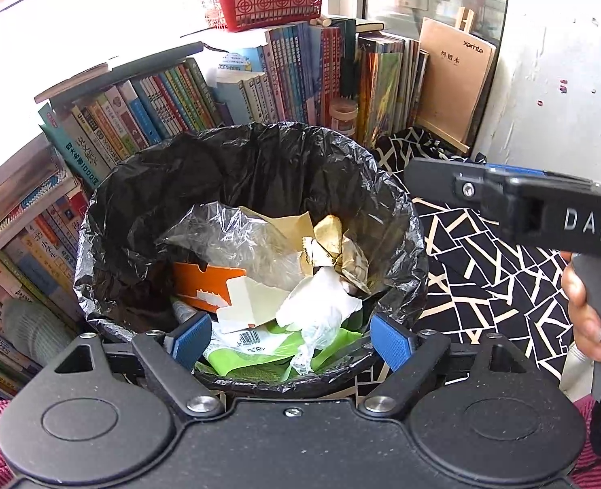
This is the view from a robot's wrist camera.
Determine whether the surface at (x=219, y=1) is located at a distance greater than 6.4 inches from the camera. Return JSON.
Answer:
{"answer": true}
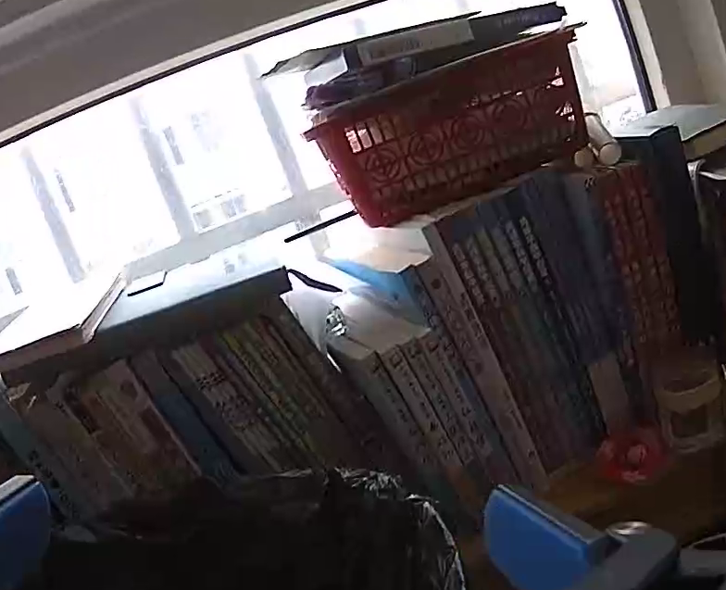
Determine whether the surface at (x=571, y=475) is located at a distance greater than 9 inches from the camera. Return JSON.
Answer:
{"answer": true}
